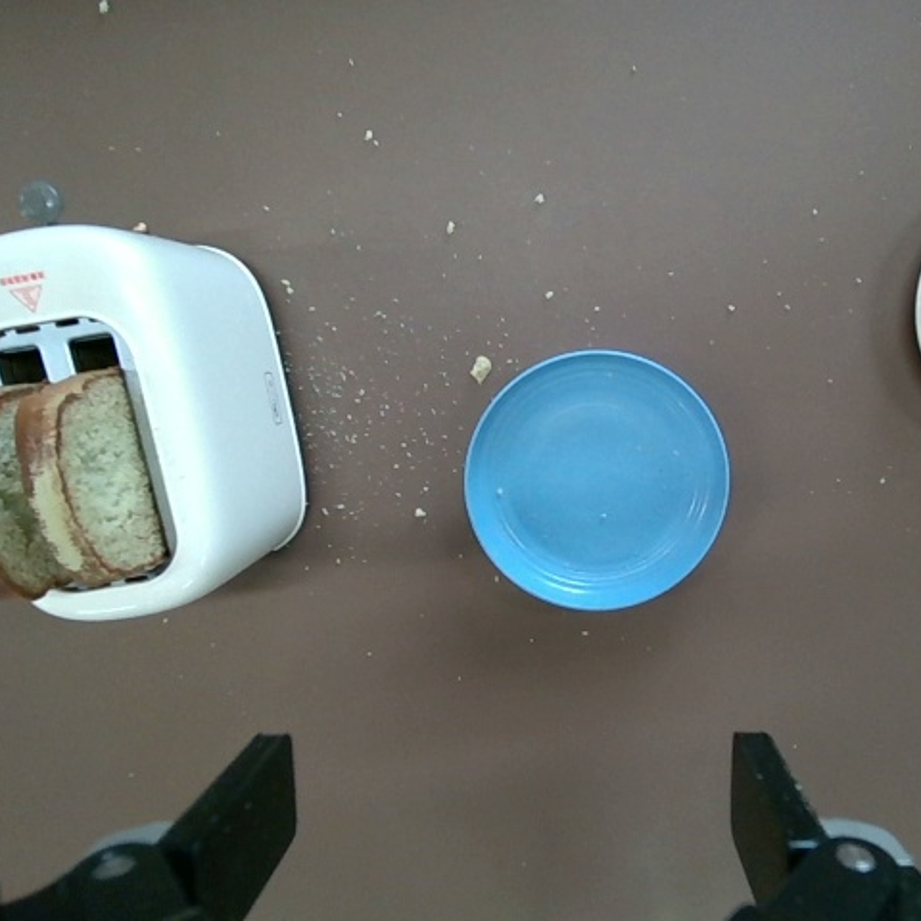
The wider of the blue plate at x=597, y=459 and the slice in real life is the blue plate.
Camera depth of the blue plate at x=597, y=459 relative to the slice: farther.
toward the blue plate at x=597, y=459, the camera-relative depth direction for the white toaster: farther
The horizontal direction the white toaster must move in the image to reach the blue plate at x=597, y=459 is right.
